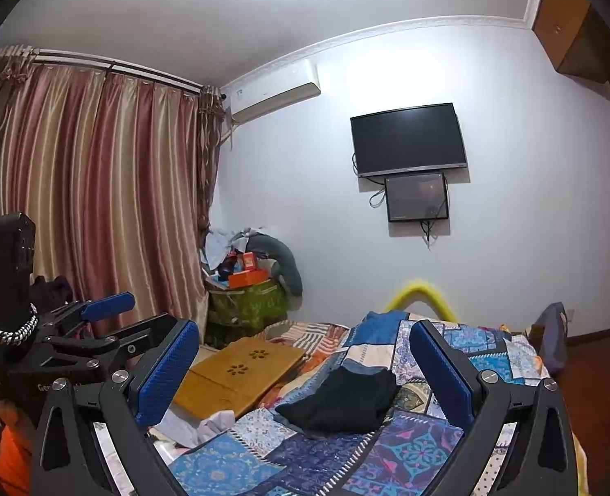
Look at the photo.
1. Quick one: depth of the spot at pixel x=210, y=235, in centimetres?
213.7 cm.
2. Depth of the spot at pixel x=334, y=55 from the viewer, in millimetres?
1621 mm.
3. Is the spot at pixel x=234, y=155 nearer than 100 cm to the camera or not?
No.
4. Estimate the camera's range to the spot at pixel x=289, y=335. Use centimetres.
118.2 cm.
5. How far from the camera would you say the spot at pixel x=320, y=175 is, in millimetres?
1831 mm.
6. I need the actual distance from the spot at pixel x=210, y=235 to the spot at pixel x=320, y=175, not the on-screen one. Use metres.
1.091 m.
